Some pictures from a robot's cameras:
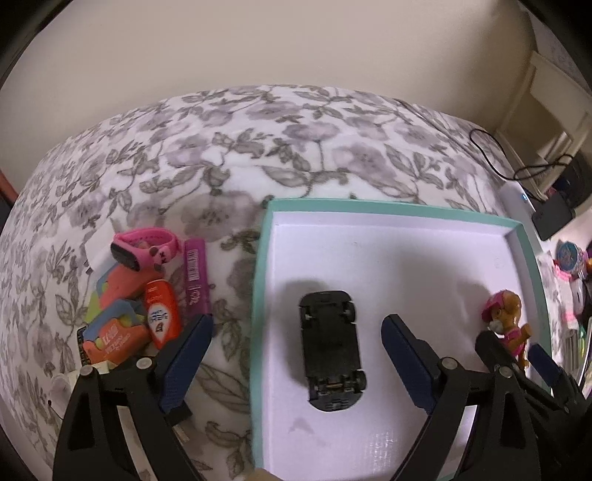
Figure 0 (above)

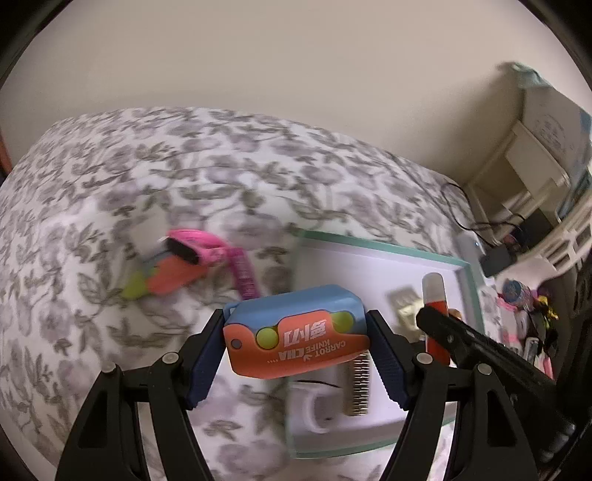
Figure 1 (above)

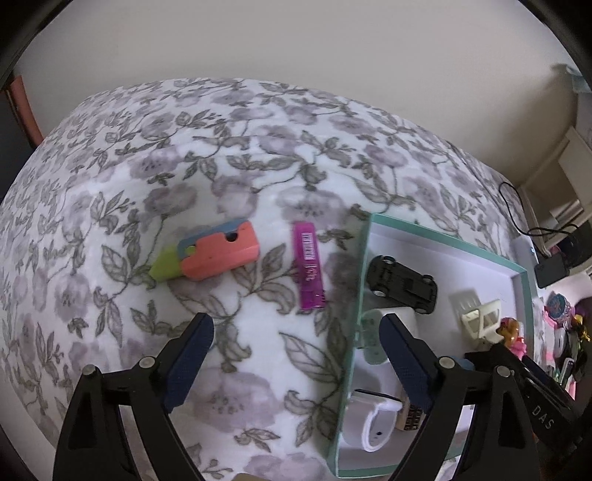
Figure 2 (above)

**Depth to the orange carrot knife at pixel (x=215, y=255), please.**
Approximately 7.0 in

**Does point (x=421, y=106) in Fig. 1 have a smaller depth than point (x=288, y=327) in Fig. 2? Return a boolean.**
False

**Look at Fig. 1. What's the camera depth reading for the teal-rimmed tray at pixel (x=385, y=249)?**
Approximately 10.8 in

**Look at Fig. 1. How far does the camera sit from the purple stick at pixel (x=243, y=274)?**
Approximately 9.1 in

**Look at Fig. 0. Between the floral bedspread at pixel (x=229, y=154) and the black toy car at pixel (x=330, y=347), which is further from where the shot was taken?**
The floral bedspread

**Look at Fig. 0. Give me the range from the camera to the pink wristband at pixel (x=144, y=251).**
Approximately 5.6 in

